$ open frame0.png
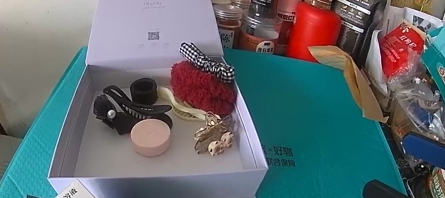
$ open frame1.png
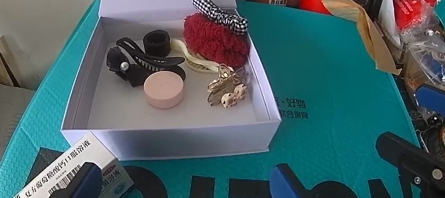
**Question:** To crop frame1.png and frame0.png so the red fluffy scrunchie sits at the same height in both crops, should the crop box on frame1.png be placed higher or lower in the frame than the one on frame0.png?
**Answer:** higher

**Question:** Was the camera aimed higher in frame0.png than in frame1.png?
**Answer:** yes

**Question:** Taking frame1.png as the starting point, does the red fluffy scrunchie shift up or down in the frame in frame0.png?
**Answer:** down

